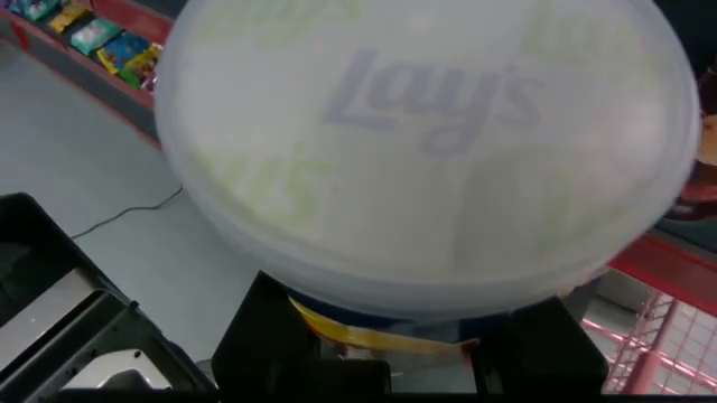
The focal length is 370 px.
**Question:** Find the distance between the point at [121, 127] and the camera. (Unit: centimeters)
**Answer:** 172.6 cm

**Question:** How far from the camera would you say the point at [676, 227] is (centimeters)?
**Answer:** 26.0 cm

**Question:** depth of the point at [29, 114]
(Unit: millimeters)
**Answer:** 1880 mm

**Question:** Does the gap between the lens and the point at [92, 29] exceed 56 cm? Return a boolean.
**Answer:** True

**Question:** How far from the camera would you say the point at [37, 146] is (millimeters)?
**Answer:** 1786 mm

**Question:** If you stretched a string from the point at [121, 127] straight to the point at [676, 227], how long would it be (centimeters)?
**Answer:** 201.4 cm

